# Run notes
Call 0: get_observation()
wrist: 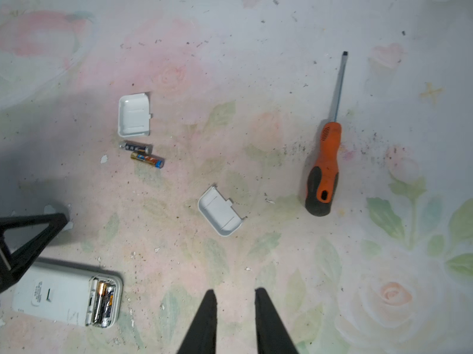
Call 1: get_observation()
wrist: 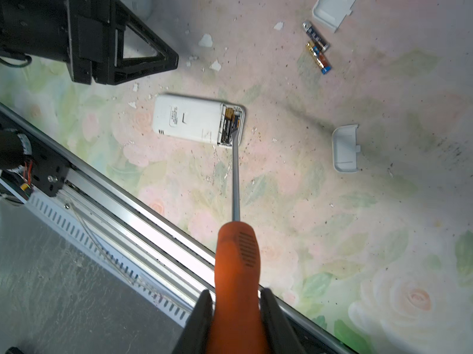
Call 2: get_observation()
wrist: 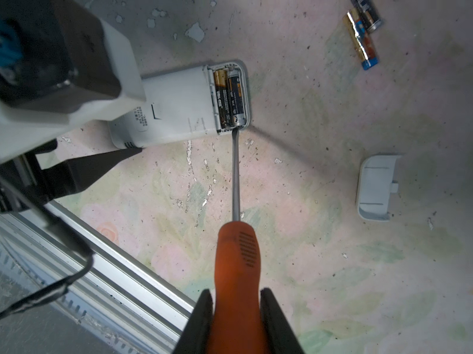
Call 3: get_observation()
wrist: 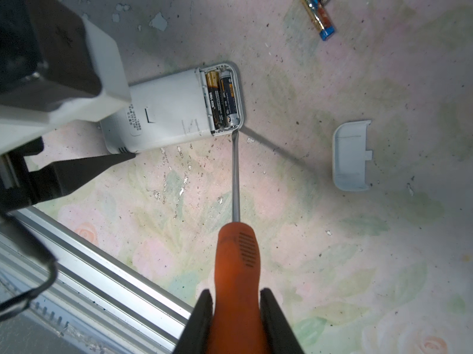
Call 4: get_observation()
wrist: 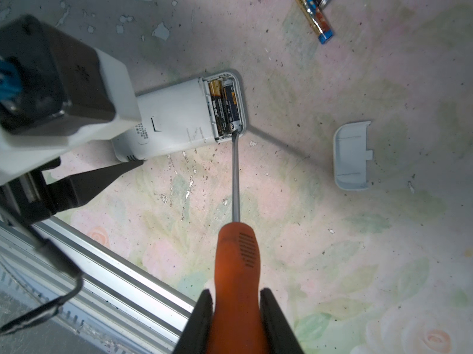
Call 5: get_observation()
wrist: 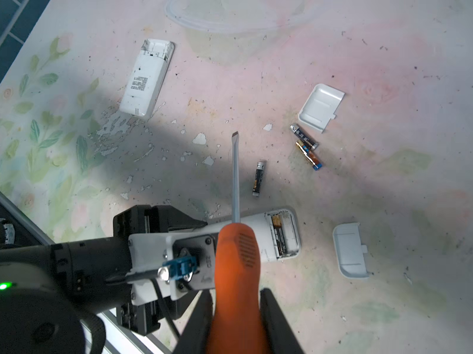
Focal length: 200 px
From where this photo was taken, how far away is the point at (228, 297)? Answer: About 7.4 cm
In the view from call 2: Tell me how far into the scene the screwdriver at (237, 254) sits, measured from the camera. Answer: About 8.6 cm
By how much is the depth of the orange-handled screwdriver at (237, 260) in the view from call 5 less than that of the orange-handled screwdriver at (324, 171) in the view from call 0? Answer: 13.0 cm
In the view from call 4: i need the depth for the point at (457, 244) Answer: About 18.9 cm
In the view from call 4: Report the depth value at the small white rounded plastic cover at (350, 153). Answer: About 18.7 cm
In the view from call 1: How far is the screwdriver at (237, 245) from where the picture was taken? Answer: About 9.0 cm
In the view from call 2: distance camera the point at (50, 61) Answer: About 6.4 cm
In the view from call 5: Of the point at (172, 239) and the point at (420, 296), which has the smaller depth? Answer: The point at (172, 239)
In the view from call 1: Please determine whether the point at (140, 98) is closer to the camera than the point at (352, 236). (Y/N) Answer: N
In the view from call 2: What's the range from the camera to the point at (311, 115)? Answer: About 18.2 cm
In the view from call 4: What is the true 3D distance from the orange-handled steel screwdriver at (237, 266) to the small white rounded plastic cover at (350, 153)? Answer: About 15.8 cm
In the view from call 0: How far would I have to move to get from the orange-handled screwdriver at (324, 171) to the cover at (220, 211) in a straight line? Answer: About 12.5 cm
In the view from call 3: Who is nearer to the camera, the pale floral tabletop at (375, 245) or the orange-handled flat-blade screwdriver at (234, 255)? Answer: The orange-handled flat-blade screwdriver
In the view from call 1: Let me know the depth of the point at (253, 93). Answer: About 28.2 cm
